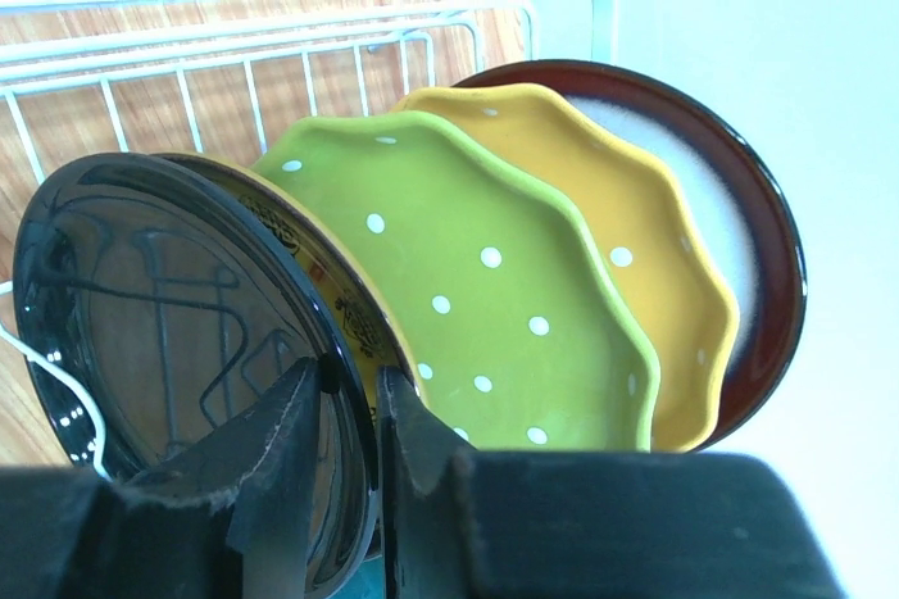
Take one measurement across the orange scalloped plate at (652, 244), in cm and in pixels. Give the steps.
Real span ≈ 13.4 cm
Edge pixels: (491, 87), (721, 387)
Span in pixels = √((721 − 491)² + (387 − 87)²) = 378 px
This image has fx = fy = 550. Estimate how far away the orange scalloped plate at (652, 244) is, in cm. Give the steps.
Depth = focal length × real span ÷ span in pixels = 550 × 13.4 ÷ 378 = 19.5 cm
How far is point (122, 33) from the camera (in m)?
0.215
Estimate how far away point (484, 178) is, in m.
0.168
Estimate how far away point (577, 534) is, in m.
0.032
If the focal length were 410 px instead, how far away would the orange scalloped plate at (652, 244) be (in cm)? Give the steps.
Depth = focal length × real span ÷ span in pixels = 410 × 13.4 ÷ 378 = 14.5 cm
